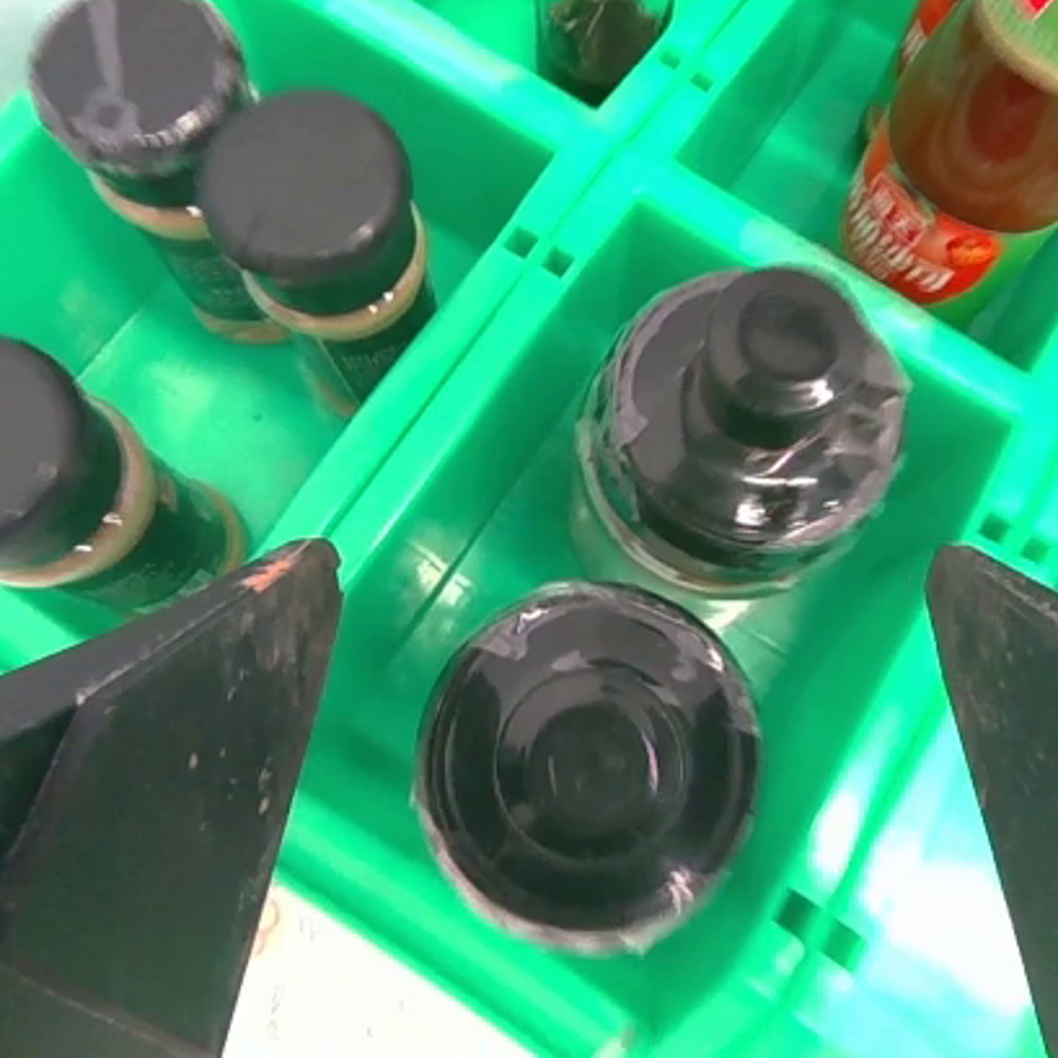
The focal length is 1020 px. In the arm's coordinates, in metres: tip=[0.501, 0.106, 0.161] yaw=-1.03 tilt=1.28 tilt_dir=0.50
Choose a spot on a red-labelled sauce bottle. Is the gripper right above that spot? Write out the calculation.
Red-labelled sauce bottle: pixel (1025, 76)
Where the gripper would land: (617, 603)
Offset right in the image ≈ 0.079 m
Offset up in the image ≈ 0.106 m
Image right, in the arm's axes = (cos(yaw), sin(yaw)) = (cos(-1.03), sin(-1.03)) = (0.515, -0.857)
Image up, in the arm's axes = (-sin(yaw), cos(yaw)) = (0.857, 0.515)
Move = offset right × image right + offset up × image up = 0.079 × (0.515, -0.857) + 0.106 × (0.857, 0.515) = (0.132, -0.013) m
Target = tip + move = (0.501, 0.106) + (0.132, -0.013) = (0.633, 0.093) m
Distance to move = √(0.132² + (-0.013)²) = 0.133 m
Lined up (within 0.02 m)? 0.133 ≥ 0.02, so no
